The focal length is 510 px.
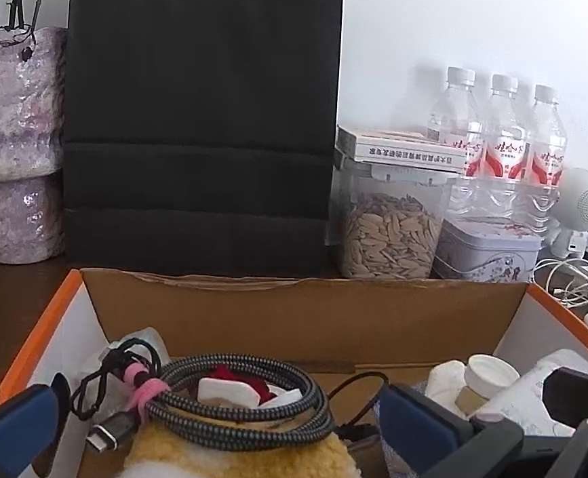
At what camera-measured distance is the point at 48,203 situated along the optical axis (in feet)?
1.53

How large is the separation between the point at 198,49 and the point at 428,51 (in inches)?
11.03

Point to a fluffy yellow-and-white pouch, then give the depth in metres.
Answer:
(243,472), 0.181 metres

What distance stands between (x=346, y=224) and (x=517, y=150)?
24.0 cm

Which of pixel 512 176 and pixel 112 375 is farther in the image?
pixel 512 176

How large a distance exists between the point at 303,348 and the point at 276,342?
0.02m

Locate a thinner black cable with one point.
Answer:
(98,387)

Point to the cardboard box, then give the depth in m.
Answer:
(311, 316), 0.333 m

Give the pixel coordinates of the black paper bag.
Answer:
[203,103]

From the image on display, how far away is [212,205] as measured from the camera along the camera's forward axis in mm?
465

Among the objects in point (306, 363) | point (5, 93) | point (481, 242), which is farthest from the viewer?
point (481, 242)

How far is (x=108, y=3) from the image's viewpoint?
401mm

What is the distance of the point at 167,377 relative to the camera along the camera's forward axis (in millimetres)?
223

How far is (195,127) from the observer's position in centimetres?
44.4

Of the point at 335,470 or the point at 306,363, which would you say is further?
the point at 306,363

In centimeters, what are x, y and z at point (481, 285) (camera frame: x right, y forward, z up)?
(13.5, 34.4, -3.1)

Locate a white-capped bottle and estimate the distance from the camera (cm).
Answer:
(491,374), 22.7 cm

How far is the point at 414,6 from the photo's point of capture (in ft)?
1.75

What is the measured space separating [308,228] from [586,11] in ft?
1.64

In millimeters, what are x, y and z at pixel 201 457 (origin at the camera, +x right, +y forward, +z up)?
(-34, 180, -84)

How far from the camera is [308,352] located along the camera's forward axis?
1.125 ft

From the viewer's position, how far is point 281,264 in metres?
0.49
